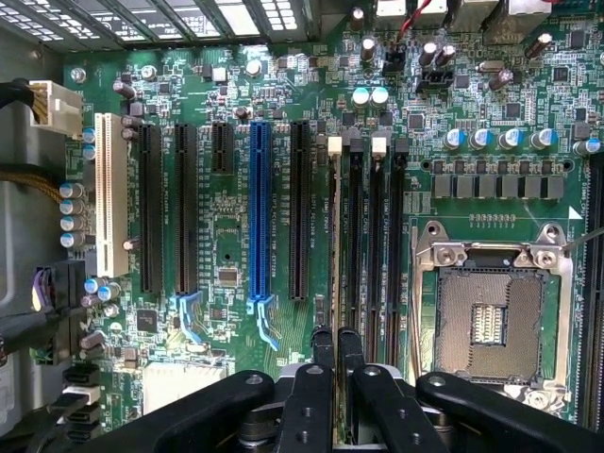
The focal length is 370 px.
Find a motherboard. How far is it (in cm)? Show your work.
Pixel: (262, 193)
Opposite edges: (66, 227), (587, 217)
Apparent size = √((587 - 66)² + (227 - 217)²) = 521 px
True size ≈ 26.8 cm
Depth = focal length × true size / apparent size = 370 × 26.8 / 521 = 19.0 cm
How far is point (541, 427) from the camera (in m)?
0.081
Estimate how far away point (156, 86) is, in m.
0.200
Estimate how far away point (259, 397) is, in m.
0.097
